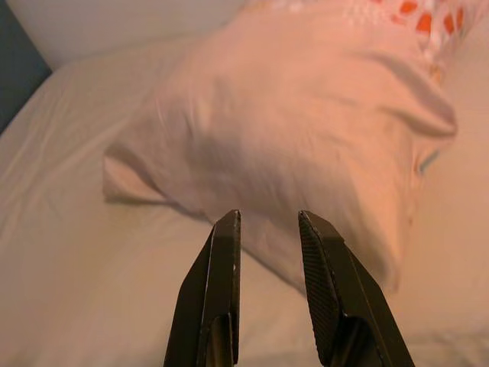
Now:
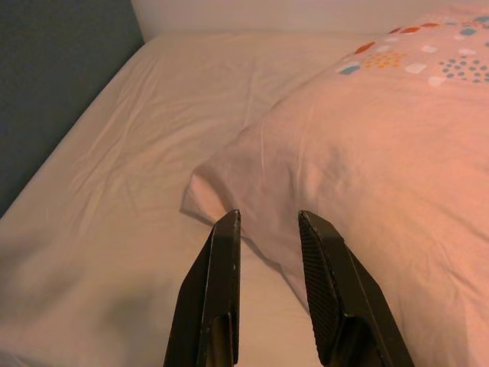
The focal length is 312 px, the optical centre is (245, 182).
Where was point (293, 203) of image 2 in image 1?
[193, 141]
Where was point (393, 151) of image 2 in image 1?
[267, 66]
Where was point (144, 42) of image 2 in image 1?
[52, 71]
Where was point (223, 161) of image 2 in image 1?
[127, 132]
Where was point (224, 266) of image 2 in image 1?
on the gripper
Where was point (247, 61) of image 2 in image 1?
[156, 63]
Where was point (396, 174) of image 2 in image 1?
[271, 82]
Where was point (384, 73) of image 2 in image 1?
[254, 15]
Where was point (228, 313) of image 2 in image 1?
on the gripper
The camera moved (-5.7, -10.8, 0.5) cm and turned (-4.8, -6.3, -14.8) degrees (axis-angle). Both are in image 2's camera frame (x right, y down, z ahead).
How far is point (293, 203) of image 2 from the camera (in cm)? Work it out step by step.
Same point in image 1: (193, 141)
Lens distortion: small
Without the rotation = (193, 141) rotated by (4.8, 6.3, 14.8) degrees = (242, 107)
Shift in y = 107 - 203 = -96 px
Pixels from centre = 107 - 182 = -75 px
Depth = (focal length * move down - pixels from centre * move ahead) / shift = (312 * (-10.8) - (-75) * 0.5) / (-96) = (-3369.6 - (-37.5)) / (-96) = -3332.1 / (-96) = 34.7 cm
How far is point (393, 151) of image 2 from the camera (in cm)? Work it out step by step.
Same point in image 1: (267, 66)
Lens distortion: small
Without the rotation = (267, 66) rotated by (4.8, 6.3, 14.8) degrees = (337, 48)
Shift in y = 48 - 151 = -103 px
Pixels from centre = 48 - 182 = -134 px
Depth = (focal length * move down - pixels from centre * move ahead) / shift = (312 * (-10.8) - (-134) * 0.5) / (-103) = (-3369.6 - (-67)) / (-103) = -3302.6 / (-103) = 32.1 cm
